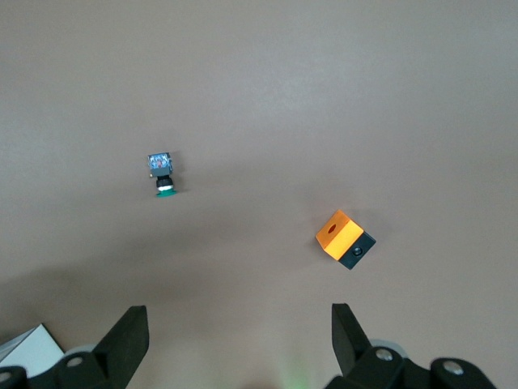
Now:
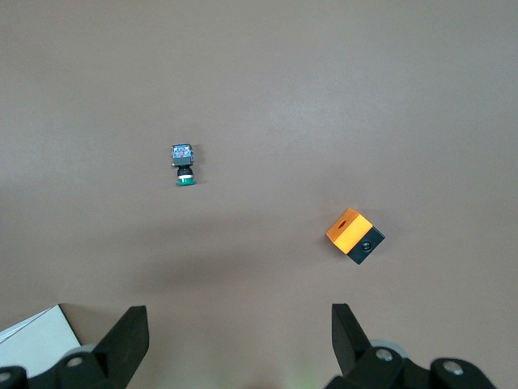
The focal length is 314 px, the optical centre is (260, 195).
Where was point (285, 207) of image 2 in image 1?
[272, 213]
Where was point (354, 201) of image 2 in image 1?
[343, 202]
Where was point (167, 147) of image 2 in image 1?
[143, 156]
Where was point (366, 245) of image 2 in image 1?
[357, 251]
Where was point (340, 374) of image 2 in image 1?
on the gripper
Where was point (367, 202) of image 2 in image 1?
[357, 202]
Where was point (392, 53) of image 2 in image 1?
[381, 43]
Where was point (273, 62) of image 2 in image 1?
[253, 58]
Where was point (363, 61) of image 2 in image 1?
[350, 54]
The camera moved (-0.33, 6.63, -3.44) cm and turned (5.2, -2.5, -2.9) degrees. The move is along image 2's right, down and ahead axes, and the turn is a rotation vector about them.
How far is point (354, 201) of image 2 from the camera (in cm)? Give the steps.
Same point in image 1: (343, 202)
Lens distortion: small
Without the rotation = (343, 202) rotated by (-5.2, 2.5, 2.9) degrees = (357, 236)
Shift in y = 236 - 201 = 35 px
Pixels from centre = 236 - 195 = 41 px
Depth = (focal length × move down - pixels from centre × move ahead) / shift = (314 × 6.63 - 41 × (-3.44)) / 35 = (2081.82 - (-141.04)) / 35 = 2222.86 / 35 = 63.5 cm
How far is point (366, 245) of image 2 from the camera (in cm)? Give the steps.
Same point in image 1: (357, 251)
Lens distortion: small
Without the rotation = (357, 251) rotated by (-5.2, 2.5, 2.9) degrees = (371, 287)
Shift in y = 287 - 245 = 42 px
Pixels from centre = 287 - 195 = 92 px
Depth = (focal length × move down - pixels from centre × move ahead) / shift = (314 × 6.63 - 92 × (-3.44)) / 42 = (2081.82 - (-316.48)) / 42 = 2398.3 / 42 = 57.1 cm
